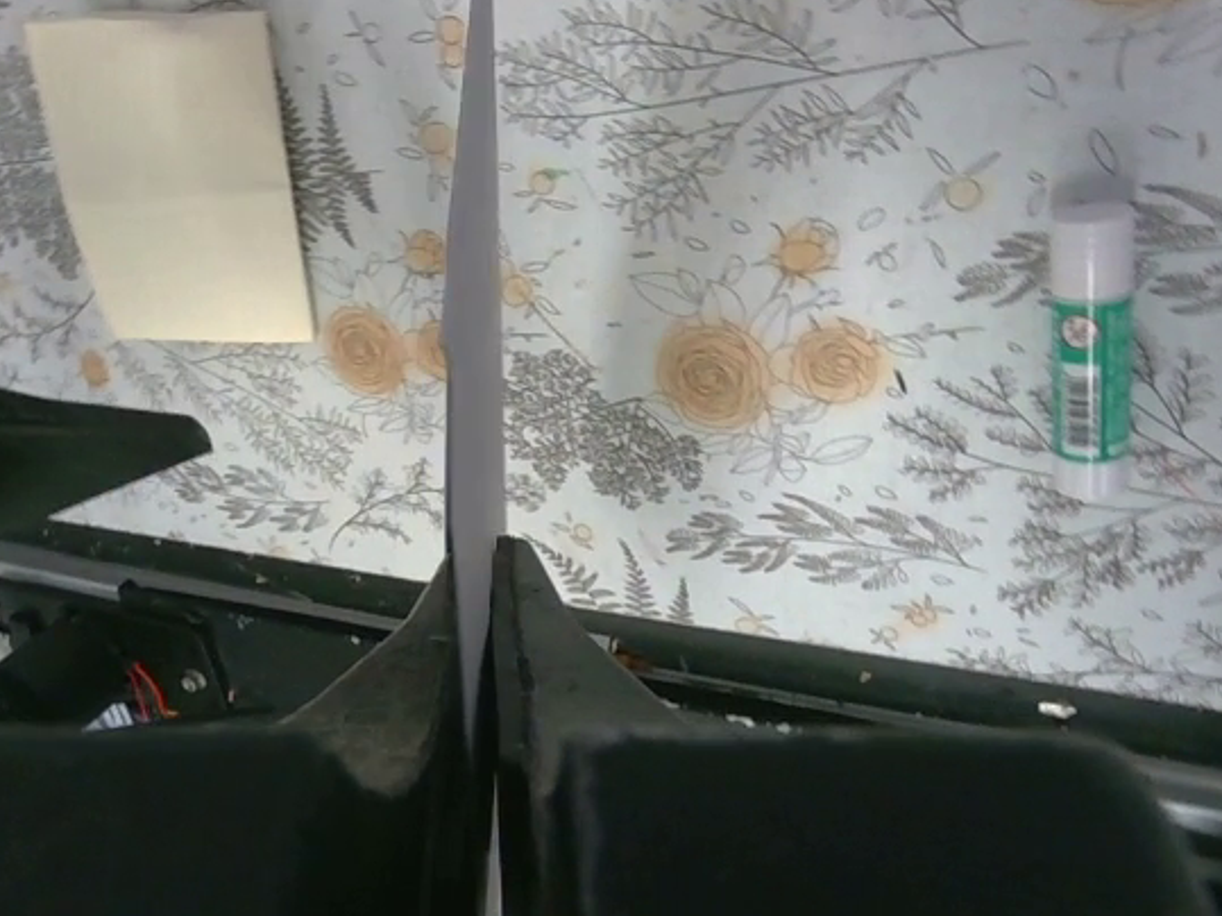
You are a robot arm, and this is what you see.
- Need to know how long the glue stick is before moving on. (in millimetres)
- My estimate is 84 mm.
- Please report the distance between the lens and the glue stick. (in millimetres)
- 251 mm or so.
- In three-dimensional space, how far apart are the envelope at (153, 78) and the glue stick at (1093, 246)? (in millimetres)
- Roughly 313 mm.
